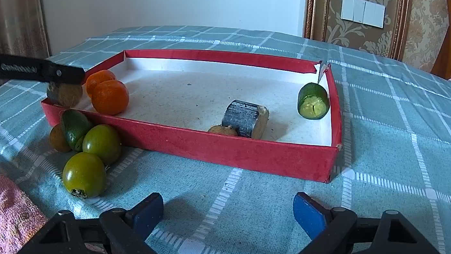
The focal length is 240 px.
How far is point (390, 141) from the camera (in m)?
0.221
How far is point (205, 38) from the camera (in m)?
0.527
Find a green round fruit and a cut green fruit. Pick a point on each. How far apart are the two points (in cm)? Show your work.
Green round fruit: at (102, 141), depth ≈ 17.7 cm
Cut green fruit: at (312, 99), depth ≈ 22.9 cm
Gap across the image ≈ 19.0 cm
Depth gap = 22.9 − 17.7 = 5.2 cm
Total distance = √(gap across the image² + depth gap²) = √(19.0² + 5.2²) = 19.7 cm
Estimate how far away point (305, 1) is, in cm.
68.9
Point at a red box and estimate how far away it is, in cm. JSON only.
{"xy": [285, 159], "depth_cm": 16.9}
